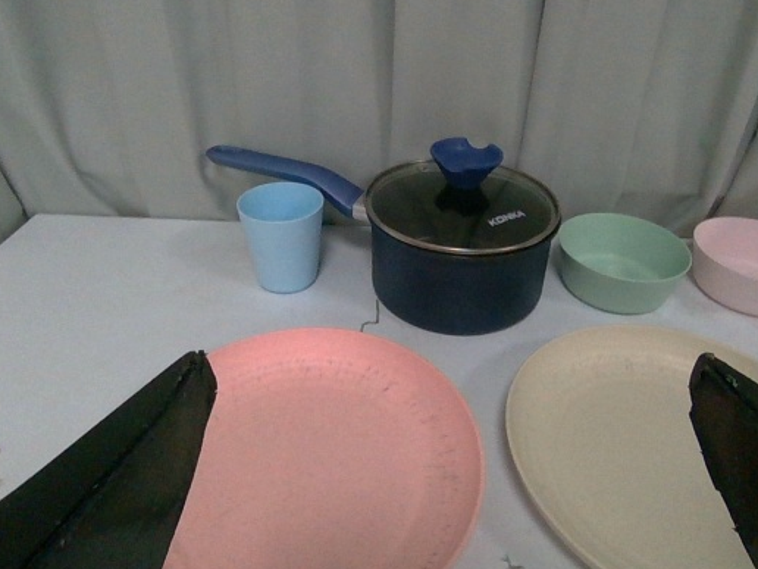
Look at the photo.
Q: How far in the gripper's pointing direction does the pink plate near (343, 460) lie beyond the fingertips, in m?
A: 0.18 m from the fingertips.
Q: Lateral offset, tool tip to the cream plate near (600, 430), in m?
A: Roughly 0.14 m right.
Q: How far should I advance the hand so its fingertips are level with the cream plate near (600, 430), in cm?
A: Looks like 21 cm.
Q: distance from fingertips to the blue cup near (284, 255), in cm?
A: The gap is 43 cm.
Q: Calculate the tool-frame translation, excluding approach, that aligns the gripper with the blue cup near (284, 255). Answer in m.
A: It's 0.10 m left and 0.21 m down in the gripper's frame.
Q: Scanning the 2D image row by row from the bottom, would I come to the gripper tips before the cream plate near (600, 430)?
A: No.
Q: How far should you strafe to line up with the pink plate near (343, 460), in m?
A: Maybe 0.04 m left.
